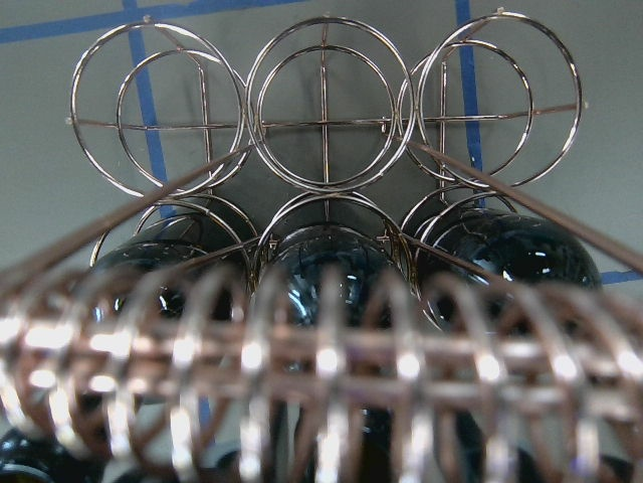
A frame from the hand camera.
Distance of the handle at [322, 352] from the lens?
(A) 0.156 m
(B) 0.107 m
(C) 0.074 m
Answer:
(B) 0.107 m
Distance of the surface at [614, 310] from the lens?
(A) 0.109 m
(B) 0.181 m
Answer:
(B) 0.181 m
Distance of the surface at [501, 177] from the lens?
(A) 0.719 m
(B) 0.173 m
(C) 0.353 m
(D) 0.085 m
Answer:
(C) 0.353 m
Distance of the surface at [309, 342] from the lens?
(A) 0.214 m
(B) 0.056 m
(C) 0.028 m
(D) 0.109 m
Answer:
(D) 0.109 m
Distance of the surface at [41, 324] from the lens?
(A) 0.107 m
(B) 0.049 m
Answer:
(A) 0.107 m
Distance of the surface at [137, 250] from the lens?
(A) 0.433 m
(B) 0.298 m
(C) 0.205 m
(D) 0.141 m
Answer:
(C) 0.205 m
